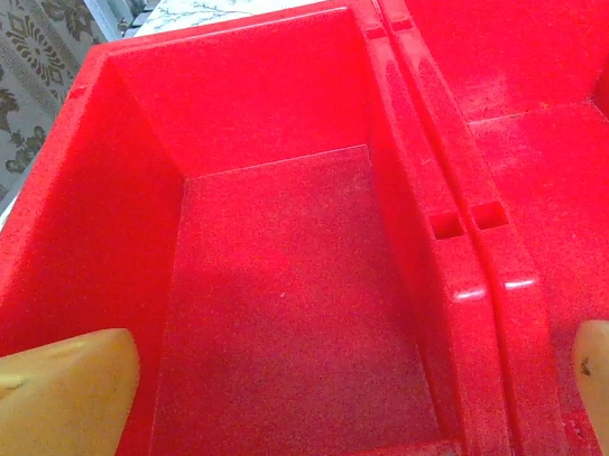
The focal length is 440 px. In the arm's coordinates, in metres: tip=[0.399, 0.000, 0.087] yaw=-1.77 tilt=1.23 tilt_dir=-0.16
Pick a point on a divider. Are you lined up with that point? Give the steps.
Divider: at (463, 243)
Where the gripper would land if it went straight down: (380, 435)
Offset right in the picture ≈ 0.026 m
Offset up in the picture ≈ 0.018 m
Picture right, in the arm's axes = (cos(yaw), sin(yaw)) = (cos(-1.77), sin(-1.77)) = (-0.198, -0.980)
Picture up, in the arm's axes = (-sin(yaw), cos(yaw)) = (0.980, -0.198)
Move = offset right × picture right + offset up × picture up = 0.026 × (-0.198, -0.980) + 0.018 × (0.980, -0.198) = (0.012, -0.029) m
Target = tip + move = (0.399, 0.000) + (0.012, -0.029) = (0.411, -0.029) m
Distance to move = √(0.012² + (-0.029)²) = 0.031 m
Lined up (within 0.02 m)? 0.031 ≥ 0.02, so no
